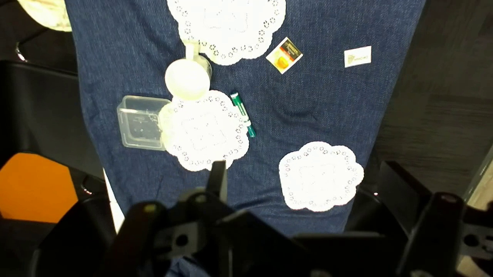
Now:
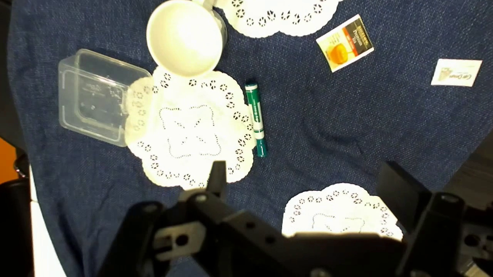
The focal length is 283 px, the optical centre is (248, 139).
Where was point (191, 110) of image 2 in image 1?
[201, 118]
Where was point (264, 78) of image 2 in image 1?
[241, 87]
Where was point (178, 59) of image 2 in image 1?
[186, 91]
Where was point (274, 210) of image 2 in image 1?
[272, 171]
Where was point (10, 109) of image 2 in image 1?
[75, 145]
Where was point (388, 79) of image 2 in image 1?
[317, 70]
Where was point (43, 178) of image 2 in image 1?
[116, 183]
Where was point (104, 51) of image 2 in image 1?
[140, 94]
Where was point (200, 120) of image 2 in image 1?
[208, 122]
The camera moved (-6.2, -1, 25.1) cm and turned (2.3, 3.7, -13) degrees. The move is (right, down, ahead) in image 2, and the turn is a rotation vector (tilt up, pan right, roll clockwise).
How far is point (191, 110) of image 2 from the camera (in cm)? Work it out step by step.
In image 1: (201, 118)
Lens distortion: small
Without the rotation = (201, 118) rotated by (-2.3, -3.7, 13) degrees = (187, 117)
Parallax in y = 117 - 110 = 7 px, too small to triangulate
Estimated depth ≈ 48.5 cm
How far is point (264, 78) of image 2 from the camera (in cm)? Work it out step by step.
In image 1: (241, 87)
Lens distortion: small
Without the rotation = (241, 87) rotated by (-2.3, -3.7, 13) degrees = (233, 96)
Parallax in x = 233 - 264 = -31 px
Pixels from centre = 233 - 248 = -15 px
Depth = (focal length · move right - pixels from centre · move ahead) / parallax = (283 · (-6.2) - (-15) · 25.1) / (-31) = (-1754.6 - (-376.5)) / (-31) = -1378.1 / (-31) = 44.5 cm
